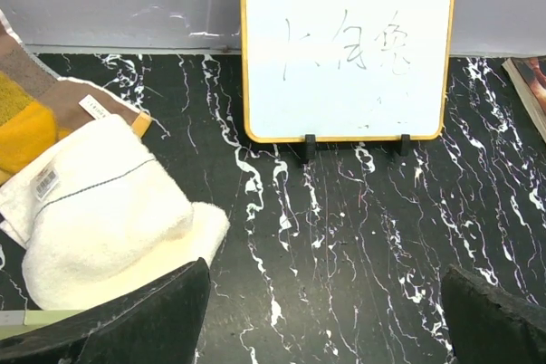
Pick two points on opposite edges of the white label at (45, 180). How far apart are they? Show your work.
Physical size ≈ 2.7 cm
Endpoints: (34, 193), (54, 171)
Size in pixels = √((54 − 34)² + (193 − 171)²) = 30 px
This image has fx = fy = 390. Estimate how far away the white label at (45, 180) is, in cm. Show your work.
Depth = focal length × physical size / size in pixels = 390 × 2.7 / 30 = 35.1 cm
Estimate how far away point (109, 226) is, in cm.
36.6
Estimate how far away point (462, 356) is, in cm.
12.4
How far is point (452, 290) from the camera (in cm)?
13.3
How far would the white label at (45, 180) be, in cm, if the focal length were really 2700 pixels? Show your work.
Depth = focal length × physical size / size in pixels = 2700 × 2.7 / 30 = 243.0 cm
